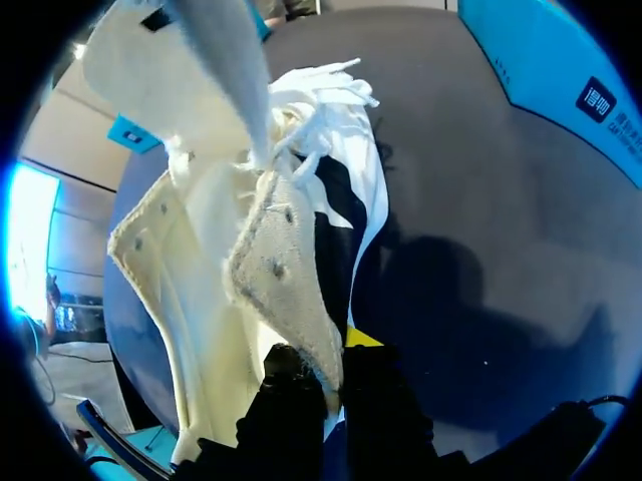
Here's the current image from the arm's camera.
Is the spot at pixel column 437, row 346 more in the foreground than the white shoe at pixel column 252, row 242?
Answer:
No.
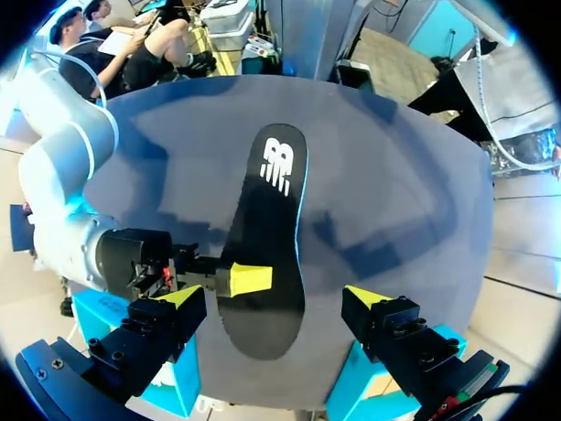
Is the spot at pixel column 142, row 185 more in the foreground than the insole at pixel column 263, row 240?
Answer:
No.
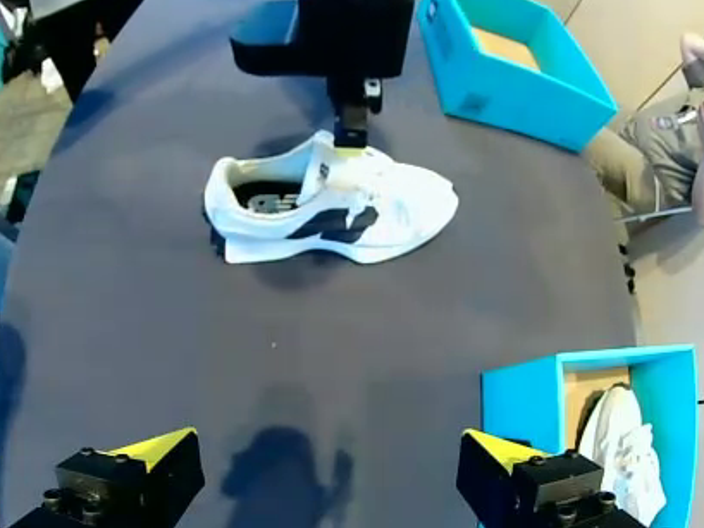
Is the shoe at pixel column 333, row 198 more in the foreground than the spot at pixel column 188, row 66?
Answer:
Yes.
